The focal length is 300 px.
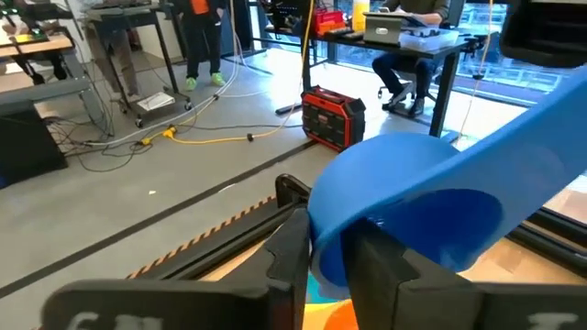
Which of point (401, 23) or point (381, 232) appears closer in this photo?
point (381, 232)

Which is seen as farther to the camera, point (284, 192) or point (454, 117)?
point (454, 117)

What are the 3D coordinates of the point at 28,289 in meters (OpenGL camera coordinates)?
(-1.281, -0.576, -1.409)

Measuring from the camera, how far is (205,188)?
2.015m

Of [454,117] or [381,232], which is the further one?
[454,117]

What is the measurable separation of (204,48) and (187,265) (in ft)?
12.253

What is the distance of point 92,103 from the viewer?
8.682 feet

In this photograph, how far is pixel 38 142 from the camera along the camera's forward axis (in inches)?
88.00

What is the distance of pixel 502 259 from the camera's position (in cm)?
36.0

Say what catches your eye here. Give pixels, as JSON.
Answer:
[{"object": "dark blue cup", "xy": [413, 198]}]

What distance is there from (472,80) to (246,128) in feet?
7.176

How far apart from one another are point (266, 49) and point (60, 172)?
3.271m

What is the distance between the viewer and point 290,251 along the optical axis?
7.2cm

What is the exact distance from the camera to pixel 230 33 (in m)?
4.223

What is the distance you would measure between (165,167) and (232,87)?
5.826 feet

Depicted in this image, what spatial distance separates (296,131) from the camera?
8.651 feet

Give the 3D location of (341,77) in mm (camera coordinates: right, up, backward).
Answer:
(534, 1080, -3500)

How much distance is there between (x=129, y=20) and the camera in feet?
9.130
